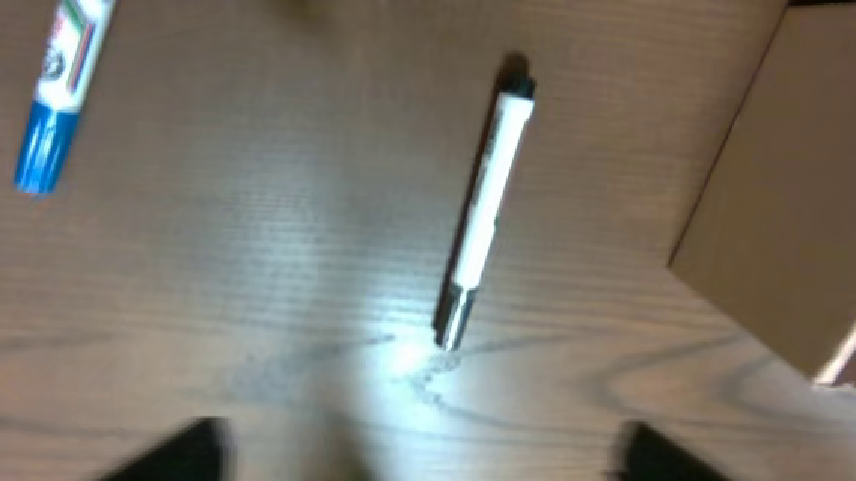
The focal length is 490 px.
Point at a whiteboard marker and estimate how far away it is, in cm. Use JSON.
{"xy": [516, 97], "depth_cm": 20.6}
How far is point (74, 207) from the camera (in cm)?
21.6
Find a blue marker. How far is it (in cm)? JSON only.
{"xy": [80, 21], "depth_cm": 17.4}
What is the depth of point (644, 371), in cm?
30.5
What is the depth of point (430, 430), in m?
0.302
